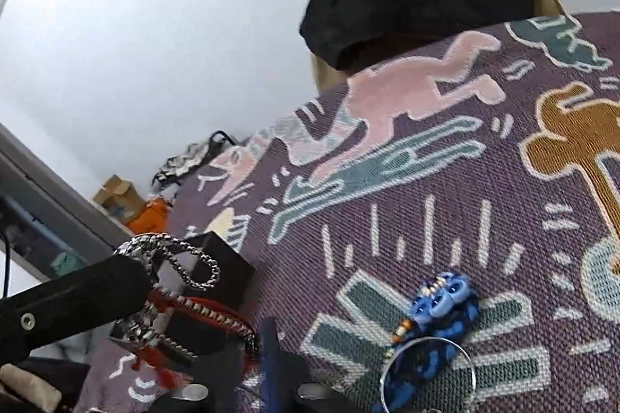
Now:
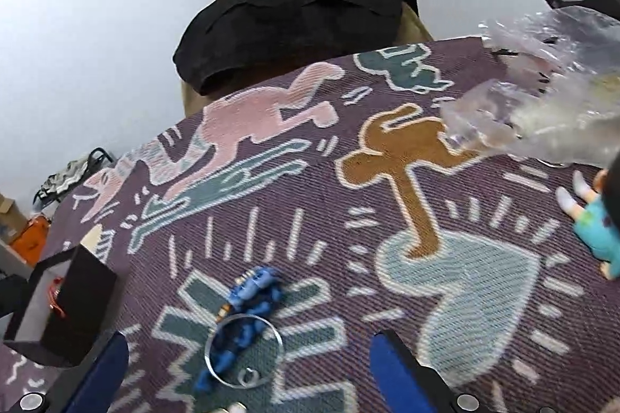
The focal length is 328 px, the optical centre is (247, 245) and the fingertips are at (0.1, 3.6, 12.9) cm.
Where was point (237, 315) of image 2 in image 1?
[425, 337]
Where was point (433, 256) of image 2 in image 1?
out of view
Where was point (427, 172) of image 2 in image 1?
[617, 165]
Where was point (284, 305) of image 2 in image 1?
[479, 326]
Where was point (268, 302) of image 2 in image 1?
[462, 322]
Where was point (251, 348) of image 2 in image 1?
[436, 380]
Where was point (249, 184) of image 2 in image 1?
[418, 167]
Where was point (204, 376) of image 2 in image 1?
[377, 411]
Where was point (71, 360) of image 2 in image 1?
[192, 365]
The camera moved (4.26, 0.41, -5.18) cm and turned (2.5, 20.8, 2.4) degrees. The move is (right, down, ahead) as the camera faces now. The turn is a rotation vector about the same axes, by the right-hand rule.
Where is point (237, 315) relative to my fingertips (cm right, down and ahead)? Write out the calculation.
Same point in image 1: (425, 337)
Lens distortion: too large to triangulate
Estimated depth ≈ 22.3 cm
Right of the camera = (x - centre x) × depth / focal length = (237 - 247) × 22.3 / 328 = -0.7 cm
Down from the camera = (y - centre y) × depth / focal length = (315 - 245) × 22.3 / 328 = 4.8 cm
From the fingertips = (right, down, depth) - fingertips = (-0.7, 4.8, 22.3) - (0.1, 3.6, 12.9) = (-0.8, 1.2, 9.4) cm
Between the fingers? no
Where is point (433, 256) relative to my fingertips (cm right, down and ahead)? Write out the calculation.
Same point in image 1: out of view, so can't triangulate
Estimated depth ≈ 19.0 cm
Right of the camera ≈ 12.2 cm
Down from the camera ≈ 0.7 cm
From the fingertips = (right, down, depth) - fingertips = (12.2, 0.7, 19.0) - (0.1, 3.6, 12.9) = (12.1, -2.9, 6.1) cm
Between the fingers? no
